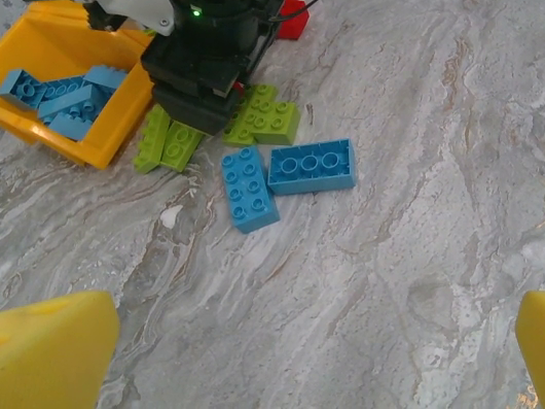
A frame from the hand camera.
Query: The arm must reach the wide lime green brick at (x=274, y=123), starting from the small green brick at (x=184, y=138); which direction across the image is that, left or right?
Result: right
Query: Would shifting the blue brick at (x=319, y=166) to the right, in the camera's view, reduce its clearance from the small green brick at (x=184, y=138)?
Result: no
